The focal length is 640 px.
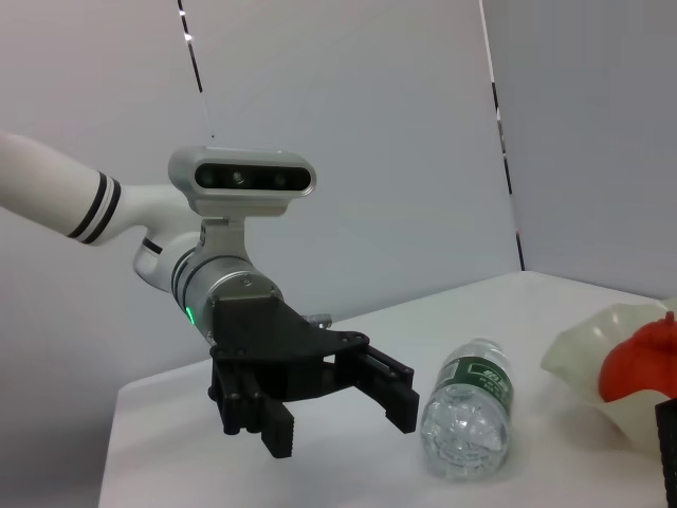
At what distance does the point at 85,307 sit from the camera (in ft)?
2.720

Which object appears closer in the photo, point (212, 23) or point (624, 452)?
point (624, 452)

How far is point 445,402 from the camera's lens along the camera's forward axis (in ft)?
1.437

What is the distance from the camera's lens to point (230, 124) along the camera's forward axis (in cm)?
84.9

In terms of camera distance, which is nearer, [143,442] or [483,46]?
[143,442]

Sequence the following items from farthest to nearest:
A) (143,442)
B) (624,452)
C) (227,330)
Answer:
(143,442), (624,452), (227,330)

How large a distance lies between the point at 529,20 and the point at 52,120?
604 mm

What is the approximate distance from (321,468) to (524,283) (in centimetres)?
50.0

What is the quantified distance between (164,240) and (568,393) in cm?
35.7

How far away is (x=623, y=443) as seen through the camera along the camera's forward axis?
0.444 m

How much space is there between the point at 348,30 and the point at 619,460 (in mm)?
648

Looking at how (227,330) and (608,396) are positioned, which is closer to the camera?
(227,330)

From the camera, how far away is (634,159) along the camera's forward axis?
704mm

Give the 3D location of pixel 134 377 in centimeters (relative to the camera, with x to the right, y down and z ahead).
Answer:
(-28.0, 16.1, 85.5)

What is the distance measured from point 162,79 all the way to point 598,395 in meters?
0.635

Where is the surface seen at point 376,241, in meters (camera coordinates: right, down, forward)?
(0.043, -0.020, 0.920)

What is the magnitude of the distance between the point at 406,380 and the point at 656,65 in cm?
48.2

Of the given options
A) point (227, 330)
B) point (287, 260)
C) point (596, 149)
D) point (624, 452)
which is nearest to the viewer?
point (227, 330)

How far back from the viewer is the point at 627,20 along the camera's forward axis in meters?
0.663

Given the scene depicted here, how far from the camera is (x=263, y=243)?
88.3 cm

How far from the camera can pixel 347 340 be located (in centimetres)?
35.7

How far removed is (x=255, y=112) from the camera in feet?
2.804

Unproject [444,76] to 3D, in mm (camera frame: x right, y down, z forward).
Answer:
(140, -252, 908)
